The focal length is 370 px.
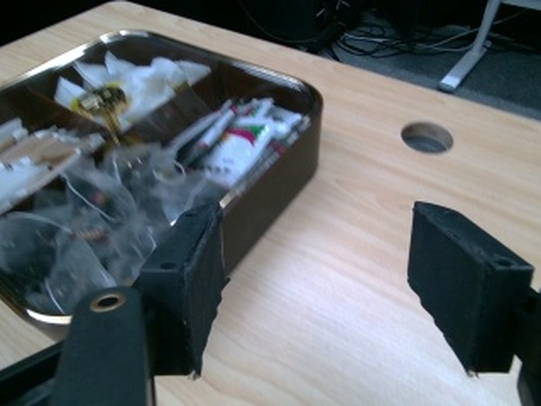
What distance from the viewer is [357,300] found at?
0.807 ft

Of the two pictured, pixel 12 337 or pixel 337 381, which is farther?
pixel 12 337

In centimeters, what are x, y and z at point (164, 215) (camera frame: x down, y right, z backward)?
(0.8, -6.7, -23.6)

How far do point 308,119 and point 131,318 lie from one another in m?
0.23

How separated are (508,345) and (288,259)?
0.20 metres

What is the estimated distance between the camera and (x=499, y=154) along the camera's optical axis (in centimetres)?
33.3

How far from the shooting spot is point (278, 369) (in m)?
0.22

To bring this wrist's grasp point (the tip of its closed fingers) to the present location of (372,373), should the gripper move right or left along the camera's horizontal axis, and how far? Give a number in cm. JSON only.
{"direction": "right", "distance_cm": 4.8}

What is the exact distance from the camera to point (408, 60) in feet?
5.58

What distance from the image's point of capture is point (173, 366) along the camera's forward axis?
0.07 metres

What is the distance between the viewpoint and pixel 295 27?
159.1 centimetres

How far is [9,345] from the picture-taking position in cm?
23.5

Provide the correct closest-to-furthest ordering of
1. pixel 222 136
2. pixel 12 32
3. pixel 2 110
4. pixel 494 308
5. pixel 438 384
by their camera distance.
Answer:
1. pixel 494 308
2. pixel 438 384
3. pixel 222 136
4. pixel 2 110
5. pixel 12 32

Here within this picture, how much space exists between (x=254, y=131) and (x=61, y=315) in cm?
17.6

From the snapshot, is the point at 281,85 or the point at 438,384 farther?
the point at 281,85

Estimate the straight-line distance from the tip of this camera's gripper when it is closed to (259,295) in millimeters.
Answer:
152

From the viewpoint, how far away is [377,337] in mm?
228

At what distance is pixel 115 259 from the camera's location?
222mm

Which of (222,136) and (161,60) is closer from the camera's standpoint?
(222,136)

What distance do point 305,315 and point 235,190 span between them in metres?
0.09

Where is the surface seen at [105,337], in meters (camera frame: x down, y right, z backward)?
(0.021, -0.026, -0.058)

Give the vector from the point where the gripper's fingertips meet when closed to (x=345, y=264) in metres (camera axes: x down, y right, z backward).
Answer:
(0.038, 0.041, -0.152)

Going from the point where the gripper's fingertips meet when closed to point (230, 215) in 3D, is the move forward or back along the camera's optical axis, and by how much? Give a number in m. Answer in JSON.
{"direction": "forward", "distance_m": 0.113}

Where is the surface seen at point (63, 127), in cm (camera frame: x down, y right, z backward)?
(-6.6, -18.0, -32.6)

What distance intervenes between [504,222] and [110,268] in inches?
11.29

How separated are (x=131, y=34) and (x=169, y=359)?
0.39 m

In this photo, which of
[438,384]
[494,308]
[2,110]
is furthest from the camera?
[2,110]
